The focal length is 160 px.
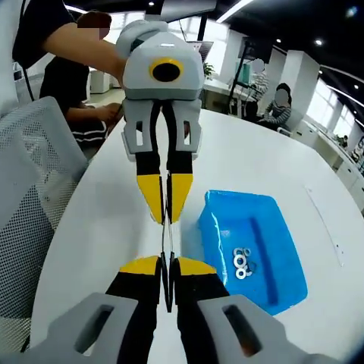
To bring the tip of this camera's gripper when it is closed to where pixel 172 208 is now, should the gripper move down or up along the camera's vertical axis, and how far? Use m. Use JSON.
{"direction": "up", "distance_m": 0.041}

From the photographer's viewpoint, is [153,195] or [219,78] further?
[219,78]

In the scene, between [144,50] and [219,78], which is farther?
[219,78]

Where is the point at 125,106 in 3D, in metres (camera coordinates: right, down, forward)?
(-0.056, -0.079, 0.144)

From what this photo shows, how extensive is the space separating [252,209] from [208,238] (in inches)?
3.97

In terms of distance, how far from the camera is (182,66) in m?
0.11

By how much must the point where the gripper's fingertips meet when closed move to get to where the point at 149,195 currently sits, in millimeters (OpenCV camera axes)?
(-23, -52, 16)

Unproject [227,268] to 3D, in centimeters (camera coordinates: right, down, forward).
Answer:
(6.1, 11.1, 17.9)

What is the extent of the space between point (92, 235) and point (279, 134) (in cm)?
94.3

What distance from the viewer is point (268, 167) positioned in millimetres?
411

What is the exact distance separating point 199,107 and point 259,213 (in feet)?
0.62

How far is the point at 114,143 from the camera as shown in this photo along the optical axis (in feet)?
1.12

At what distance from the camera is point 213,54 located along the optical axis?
3123 millimetres

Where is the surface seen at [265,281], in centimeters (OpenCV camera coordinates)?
(11.9, 13.6, 17.0)

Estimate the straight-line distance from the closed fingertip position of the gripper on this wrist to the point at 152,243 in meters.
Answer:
0.07

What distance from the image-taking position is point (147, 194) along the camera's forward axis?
14.0cm

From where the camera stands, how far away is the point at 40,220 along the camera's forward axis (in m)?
0.17

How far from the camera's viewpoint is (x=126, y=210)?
218 mm

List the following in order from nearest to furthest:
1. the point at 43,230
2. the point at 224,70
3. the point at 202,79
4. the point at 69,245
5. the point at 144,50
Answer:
the point at 144,50
the point at 202,79
the point at 69,245
the point at 43,230
the point at 224,70

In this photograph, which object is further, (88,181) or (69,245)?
(88,181)

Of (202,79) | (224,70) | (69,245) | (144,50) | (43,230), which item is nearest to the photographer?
(144,50)

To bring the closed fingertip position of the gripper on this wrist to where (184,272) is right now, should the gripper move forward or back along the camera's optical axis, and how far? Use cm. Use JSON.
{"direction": "back", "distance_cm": 3.9}

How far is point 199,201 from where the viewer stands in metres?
0.26

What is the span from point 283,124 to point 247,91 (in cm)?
68.7

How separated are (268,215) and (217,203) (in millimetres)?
92

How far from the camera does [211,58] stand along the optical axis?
3196mm
